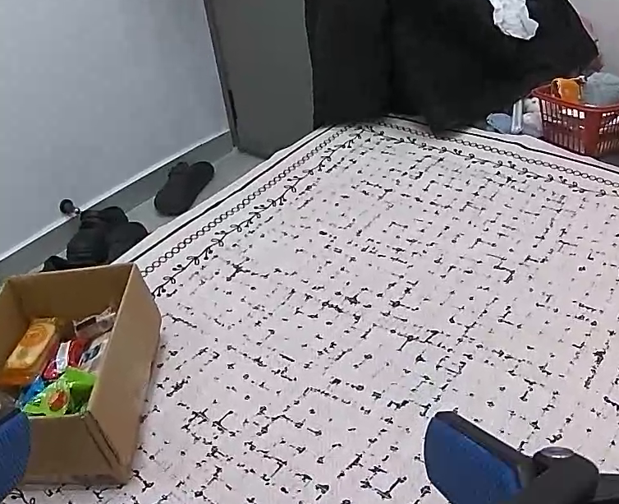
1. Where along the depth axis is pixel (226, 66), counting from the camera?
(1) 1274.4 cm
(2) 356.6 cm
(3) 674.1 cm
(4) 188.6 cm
4
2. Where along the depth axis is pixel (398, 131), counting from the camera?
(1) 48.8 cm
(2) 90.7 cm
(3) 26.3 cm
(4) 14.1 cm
2
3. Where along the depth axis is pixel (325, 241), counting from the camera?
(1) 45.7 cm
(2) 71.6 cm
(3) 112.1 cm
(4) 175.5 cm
2
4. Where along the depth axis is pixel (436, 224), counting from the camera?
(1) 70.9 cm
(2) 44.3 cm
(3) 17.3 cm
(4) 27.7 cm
1
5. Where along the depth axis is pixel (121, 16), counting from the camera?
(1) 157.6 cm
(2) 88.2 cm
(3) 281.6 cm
1
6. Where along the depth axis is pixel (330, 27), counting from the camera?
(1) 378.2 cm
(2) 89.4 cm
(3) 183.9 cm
2
